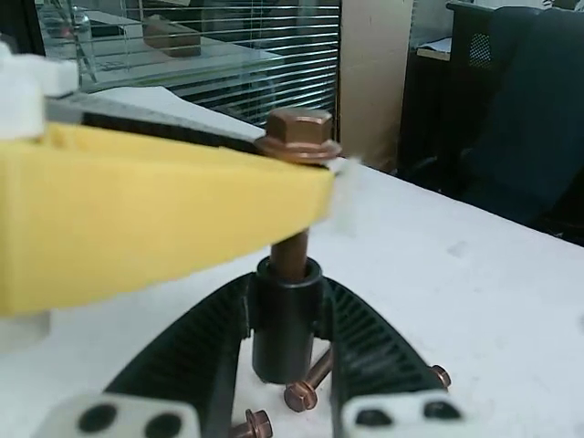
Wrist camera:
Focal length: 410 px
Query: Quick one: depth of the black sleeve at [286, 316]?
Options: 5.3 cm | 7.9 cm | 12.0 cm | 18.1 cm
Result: 12.0 cm
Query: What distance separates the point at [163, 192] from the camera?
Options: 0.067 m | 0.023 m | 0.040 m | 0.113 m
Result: 0.067 m
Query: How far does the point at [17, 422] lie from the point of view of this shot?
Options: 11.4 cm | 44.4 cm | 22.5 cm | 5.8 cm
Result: 22.5 cm
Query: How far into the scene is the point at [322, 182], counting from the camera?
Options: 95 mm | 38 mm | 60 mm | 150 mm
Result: 95 mm
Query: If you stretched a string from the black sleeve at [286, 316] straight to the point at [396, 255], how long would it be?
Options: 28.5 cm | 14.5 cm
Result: 28.5 cm
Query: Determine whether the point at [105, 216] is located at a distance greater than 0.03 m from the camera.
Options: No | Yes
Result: Yes
